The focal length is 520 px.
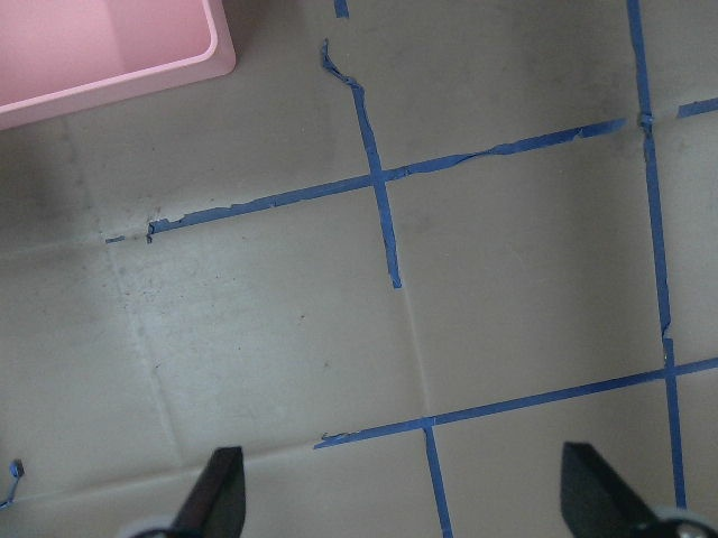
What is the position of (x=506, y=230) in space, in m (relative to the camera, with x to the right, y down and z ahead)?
(0.131, -0.035, 0.472)

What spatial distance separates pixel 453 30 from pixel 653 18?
169 millimetres

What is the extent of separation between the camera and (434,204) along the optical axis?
0.467 m

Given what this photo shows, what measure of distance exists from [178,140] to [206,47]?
0.081m

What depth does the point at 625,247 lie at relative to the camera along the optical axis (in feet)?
1.563

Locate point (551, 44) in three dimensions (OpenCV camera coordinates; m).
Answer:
(0.160, -0.190, 0.439)

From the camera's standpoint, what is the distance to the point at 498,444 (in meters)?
0.516

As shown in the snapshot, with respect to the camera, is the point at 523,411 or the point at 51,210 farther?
the point at 523,411

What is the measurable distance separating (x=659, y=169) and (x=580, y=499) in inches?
16.41

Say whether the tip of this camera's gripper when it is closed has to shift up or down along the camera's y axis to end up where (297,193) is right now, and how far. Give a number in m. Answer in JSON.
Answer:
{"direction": "up", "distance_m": 0.125}

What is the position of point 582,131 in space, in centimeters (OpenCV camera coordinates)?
(19.3, -12.0, 45.5)

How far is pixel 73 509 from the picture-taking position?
52.7 centimetres

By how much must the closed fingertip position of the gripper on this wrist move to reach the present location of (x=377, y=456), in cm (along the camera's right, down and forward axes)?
(0.4, 12.9, 35.8)

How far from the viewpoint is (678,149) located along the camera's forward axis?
459mm

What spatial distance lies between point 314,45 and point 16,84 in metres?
0.255

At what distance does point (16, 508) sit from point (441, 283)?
0.486 meters

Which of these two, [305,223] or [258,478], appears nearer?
[305,223]

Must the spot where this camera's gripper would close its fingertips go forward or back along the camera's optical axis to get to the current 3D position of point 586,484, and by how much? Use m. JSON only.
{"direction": "back", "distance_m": 0.032}

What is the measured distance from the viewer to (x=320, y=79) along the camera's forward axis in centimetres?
44.3

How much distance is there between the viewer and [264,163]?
18.02 inches

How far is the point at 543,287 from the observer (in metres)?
0.483

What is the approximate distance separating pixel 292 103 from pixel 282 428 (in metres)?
0.305

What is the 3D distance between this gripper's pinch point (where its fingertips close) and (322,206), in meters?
0.329

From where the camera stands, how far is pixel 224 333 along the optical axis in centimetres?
49.0
